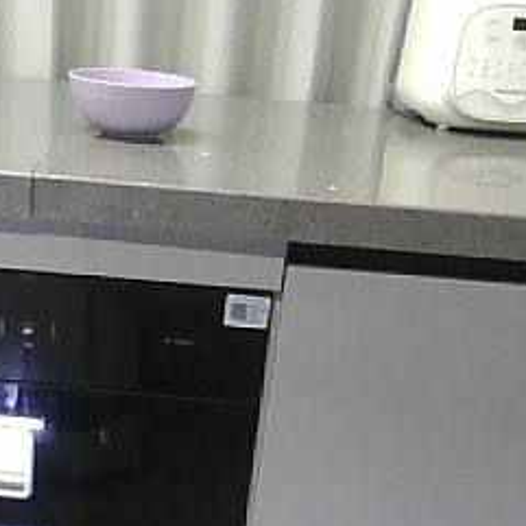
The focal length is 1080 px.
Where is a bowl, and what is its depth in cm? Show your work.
Position in the image: (127, 103)
Edge pixels: (75, 102), (190, 102)
Span in pixels = 190 - 75 = 115 px
Actual span ≈ 11.8 cm
Depth = focal length * actual span / span in pixels = 1080 * 11.8 / 115 = 110.8 cm
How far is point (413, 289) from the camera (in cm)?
97.0
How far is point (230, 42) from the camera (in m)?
1.503
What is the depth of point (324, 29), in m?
1.504
